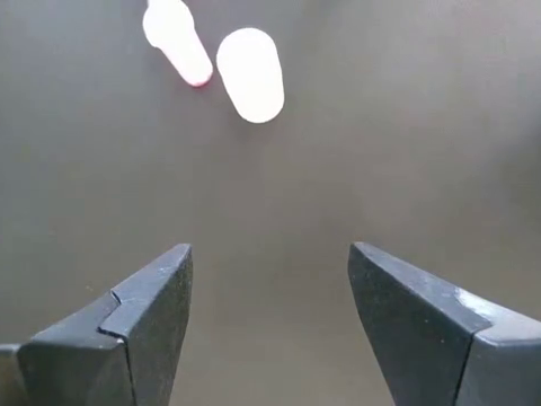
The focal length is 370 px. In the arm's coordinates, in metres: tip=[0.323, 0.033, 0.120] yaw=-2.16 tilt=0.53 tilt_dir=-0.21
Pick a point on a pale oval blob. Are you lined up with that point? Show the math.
Pale oval blob: pixel (248, 56)
Where the gripper would land: (305, 259)
Error right in the image ~ -0.023 m
Error up in the image ~ 0.103 m
Image right, in the arm's axes = (cos(yaw), sin(yaw)) = (cos(-2.16), sin(-2.16)) = (-0.556, -0.831)
Image up, in the arm's axes = (-sin(yaw), cos(yaw)) = (0.831, -0.556)
Move = error right * image right + error up * image up = -0.023 * (-0.556, -0.831) + 0.103 * (0.831, -0.556) = (0.098, -0.038) m
Goal = tip + move = (0.323, 0.033) + (0.098, -0.038) = (0.421, -0.005) m
Length of the move = sqrt(0.098**2 + (-0.038)**2) = 0.105 m
Lined up (within 0.02 m)? 0.105 >= 0.02, so no
